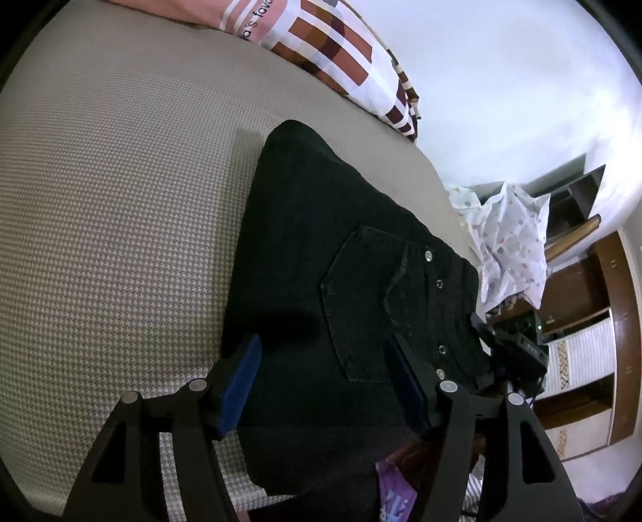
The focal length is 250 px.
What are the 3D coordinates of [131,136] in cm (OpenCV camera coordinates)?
(-12.9, -9.1, 11.0)

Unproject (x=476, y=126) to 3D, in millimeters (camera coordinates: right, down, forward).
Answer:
(539, -503, 622)

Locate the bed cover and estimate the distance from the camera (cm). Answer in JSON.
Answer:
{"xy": [120, 209], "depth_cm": 10.0}

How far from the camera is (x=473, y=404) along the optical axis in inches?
2.61

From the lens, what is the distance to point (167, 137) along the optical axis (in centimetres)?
13.0

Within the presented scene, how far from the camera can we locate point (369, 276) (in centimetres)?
17.3

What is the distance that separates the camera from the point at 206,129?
0.15 m

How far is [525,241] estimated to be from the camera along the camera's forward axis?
0.84 meters

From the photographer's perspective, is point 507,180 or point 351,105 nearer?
point 351,105

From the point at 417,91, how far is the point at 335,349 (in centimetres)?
72.1

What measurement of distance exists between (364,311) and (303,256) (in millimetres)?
56

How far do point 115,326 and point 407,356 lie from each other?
0.13 m

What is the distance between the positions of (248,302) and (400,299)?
0.388 feet

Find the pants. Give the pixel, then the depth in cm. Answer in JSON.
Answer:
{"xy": [342, 256], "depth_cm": 16.2}

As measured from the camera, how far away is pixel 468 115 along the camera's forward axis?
583 mm

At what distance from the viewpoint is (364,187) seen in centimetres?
18.2

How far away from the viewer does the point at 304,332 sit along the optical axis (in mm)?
135

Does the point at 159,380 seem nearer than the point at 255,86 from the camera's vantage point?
Yes

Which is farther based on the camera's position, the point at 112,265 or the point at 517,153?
the point at 517,153
